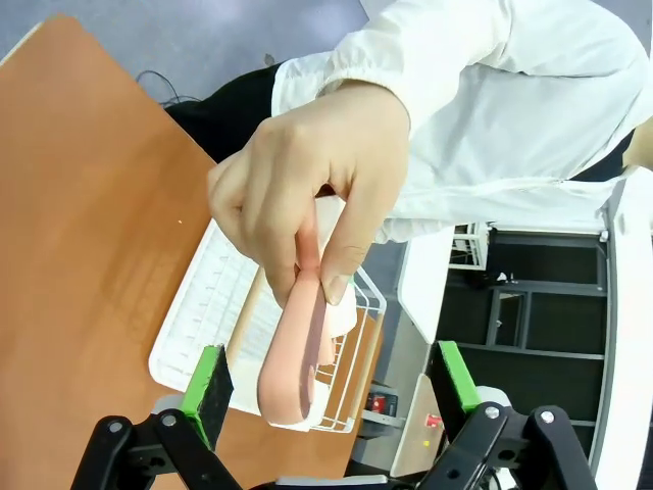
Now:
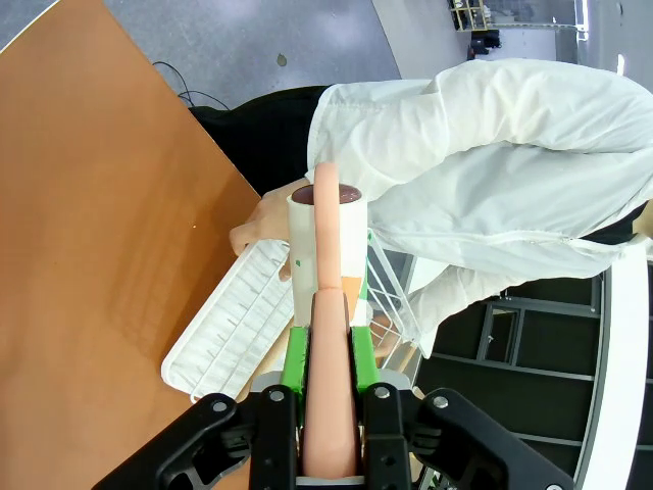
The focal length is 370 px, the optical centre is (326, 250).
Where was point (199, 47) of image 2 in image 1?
[186, 53]
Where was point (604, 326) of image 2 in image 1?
[611, 303]
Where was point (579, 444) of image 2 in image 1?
[592, 424]
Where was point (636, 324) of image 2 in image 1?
[643, 300]
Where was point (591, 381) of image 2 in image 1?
[601, 360]
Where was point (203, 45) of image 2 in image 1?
[190, 51]
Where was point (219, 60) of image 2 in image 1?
[207, 65]
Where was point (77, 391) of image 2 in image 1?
[76, 379]
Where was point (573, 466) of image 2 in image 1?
[588, 446]
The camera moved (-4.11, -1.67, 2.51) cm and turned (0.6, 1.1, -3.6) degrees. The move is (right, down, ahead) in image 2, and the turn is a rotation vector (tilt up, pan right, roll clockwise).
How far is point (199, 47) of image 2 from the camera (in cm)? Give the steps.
Match in image 1: (186, 53)
Lens distortion: too large to triangulate
Depth by eye ≈ 137.6 cm
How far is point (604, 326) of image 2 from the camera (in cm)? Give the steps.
Match in image 1: (611, 303)
Lens distortion: too large to triangulate
Depth by eye ≈ 378.3 cm
